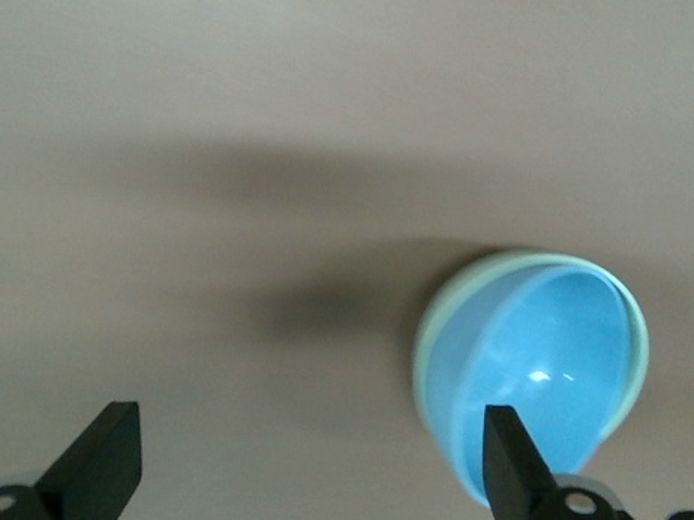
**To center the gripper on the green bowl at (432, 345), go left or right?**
right

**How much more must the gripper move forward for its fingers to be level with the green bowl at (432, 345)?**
14.2 cm

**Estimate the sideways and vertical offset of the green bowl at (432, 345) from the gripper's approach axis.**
right 5.3 cm, down 2.8 cm

